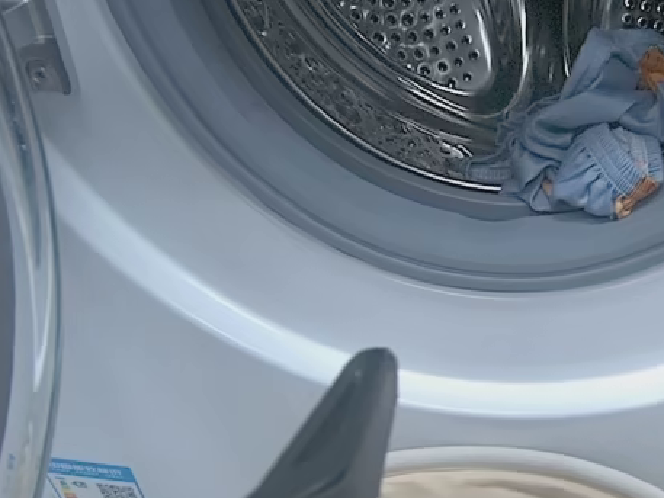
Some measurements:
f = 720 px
Of the two, point [201, 490] and point [503, 417], which one is farther back?
Answer:
Point [201, 490]
What's the camera's distance to point [424, 446]?
Answer:
43.1 centimeters
In this picture, how far from the camera is point [509, 231]?
Answer:
37.8 centimeters
How far away does point [131, 160] sit from the point where this was shot?
Answer:
38.6 centimeters
What's the depth of point [192, 399] in this frame?
Answer:
46.6 centimeters
If I'm looking through this camera, how far away is point [657, 63]?
Answer:
38.2 centimeters
